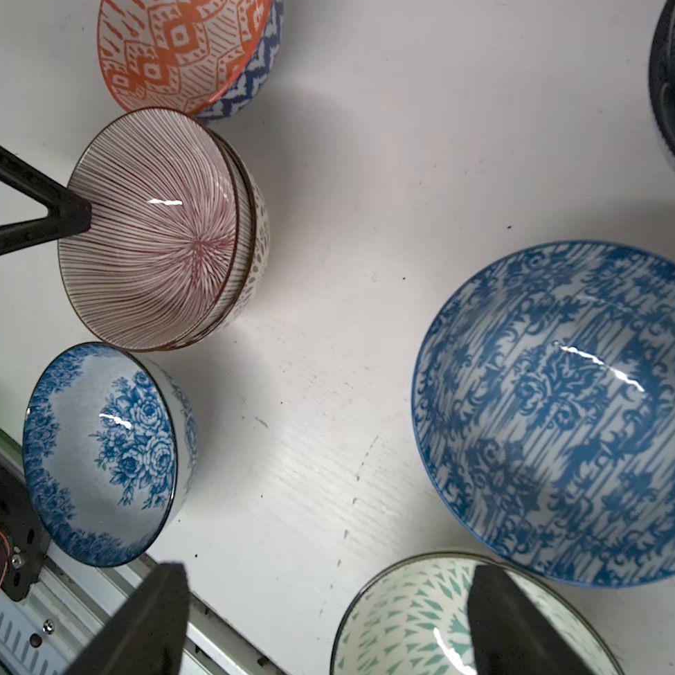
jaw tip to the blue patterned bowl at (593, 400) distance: 16.8 cm
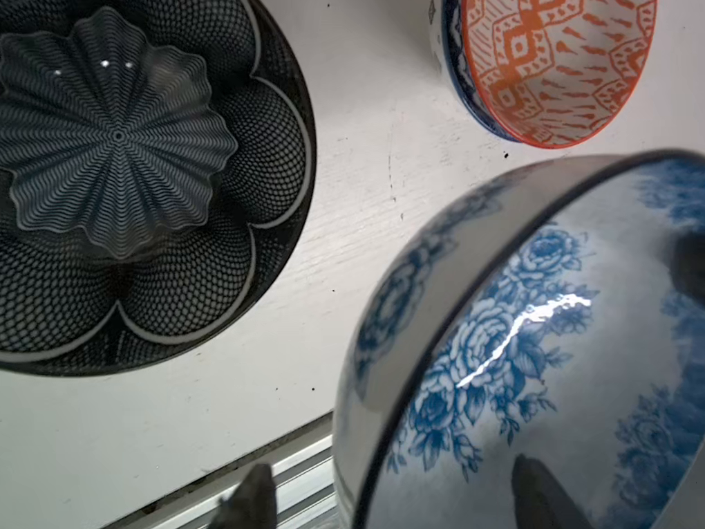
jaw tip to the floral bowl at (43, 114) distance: 14.9 cm
